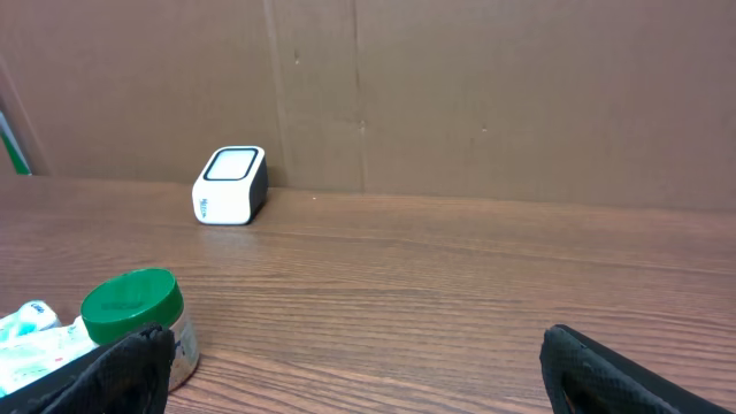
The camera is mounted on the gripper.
To be level with the jar, the gripper must still advance 15 cm.
